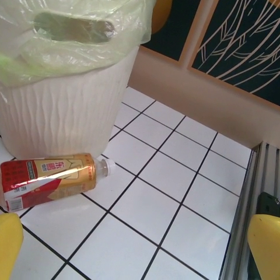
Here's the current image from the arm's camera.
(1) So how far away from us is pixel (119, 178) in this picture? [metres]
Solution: Maybe 0.446 m.
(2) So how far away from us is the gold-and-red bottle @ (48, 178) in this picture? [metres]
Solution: Maybe 0.334 m.
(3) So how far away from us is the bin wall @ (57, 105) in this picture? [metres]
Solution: Maybe 0.315 m.
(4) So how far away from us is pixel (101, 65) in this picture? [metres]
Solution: Maybe 0.295 m.
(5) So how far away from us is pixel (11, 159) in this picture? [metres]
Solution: Maybe 0.413 m.
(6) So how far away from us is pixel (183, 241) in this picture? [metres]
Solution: Maybe 0.382 m.
